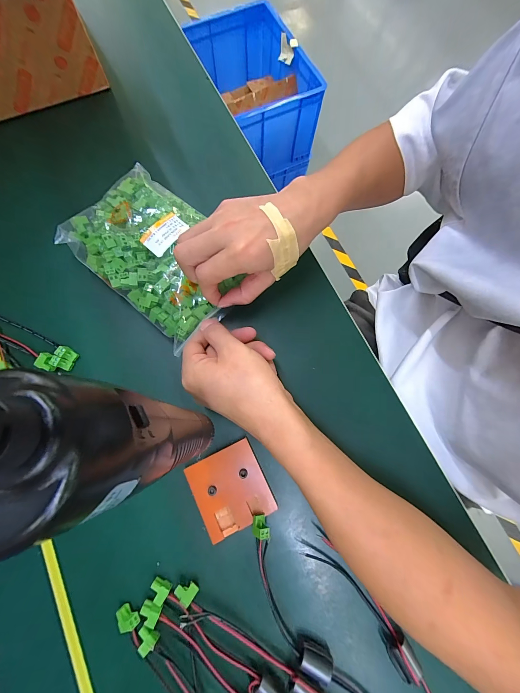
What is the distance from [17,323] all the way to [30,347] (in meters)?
0.045

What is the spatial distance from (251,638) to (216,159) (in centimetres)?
55.7

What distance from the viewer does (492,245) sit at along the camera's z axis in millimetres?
242

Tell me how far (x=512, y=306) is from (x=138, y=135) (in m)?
0.515

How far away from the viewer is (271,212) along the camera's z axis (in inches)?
9.88

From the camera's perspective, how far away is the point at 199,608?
0.254 metres

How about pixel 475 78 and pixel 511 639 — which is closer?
pixel 511 639

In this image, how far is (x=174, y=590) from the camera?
0.261 m

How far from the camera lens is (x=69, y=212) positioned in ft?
1.359

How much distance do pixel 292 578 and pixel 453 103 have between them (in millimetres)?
477

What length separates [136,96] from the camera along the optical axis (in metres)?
0.431

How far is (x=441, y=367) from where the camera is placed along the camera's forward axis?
0.333 meters

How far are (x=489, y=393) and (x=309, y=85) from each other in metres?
1.045

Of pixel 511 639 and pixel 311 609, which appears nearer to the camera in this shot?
pixel 511 639

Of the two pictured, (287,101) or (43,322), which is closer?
(43,322)

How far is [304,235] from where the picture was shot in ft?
0.867

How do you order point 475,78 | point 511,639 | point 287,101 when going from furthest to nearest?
point 287,101 > point 475,78 > point 511,639

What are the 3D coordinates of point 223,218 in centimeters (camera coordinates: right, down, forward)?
(-3.3, -11.6, 25.1)

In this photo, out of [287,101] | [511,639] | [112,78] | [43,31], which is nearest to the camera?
[511,639]

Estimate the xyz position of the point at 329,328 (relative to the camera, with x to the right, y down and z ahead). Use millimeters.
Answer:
(83, -22, 334)

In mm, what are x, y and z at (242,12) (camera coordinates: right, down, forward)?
(-53, -1047, 870)

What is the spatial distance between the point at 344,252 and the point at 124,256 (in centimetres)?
100.4

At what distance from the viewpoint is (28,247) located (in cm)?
39.4
